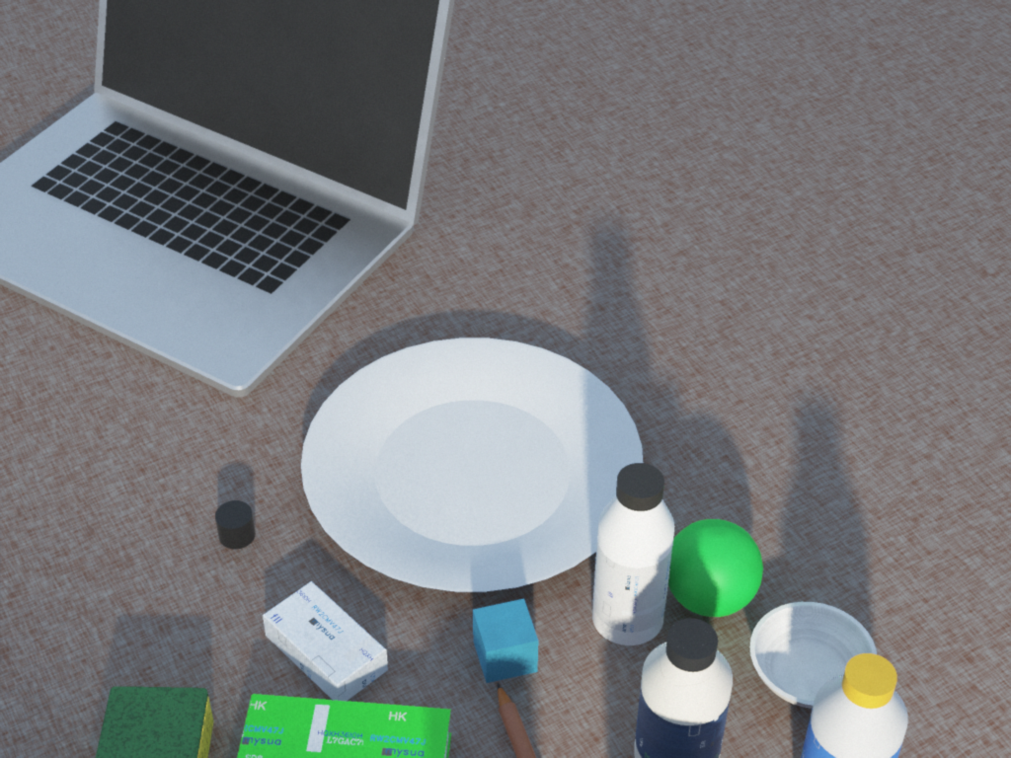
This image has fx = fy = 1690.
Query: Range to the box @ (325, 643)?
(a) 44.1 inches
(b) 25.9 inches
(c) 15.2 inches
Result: (a) 44.1 inches
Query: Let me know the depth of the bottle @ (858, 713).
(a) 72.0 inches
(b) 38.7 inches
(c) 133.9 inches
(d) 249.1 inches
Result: (b) 38.7 inches
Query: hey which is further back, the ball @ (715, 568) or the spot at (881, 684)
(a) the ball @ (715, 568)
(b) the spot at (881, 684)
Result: (a) the ball @ (715, 568)
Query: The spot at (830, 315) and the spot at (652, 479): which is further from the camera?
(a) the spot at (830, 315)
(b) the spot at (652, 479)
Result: (a) the spot at (830, 315)
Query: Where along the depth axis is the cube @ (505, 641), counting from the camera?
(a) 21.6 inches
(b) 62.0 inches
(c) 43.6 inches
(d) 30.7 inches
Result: (c) 43.6 inches
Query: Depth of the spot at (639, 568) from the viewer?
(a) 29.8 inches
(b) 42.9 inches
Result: (b) 42.9 inches
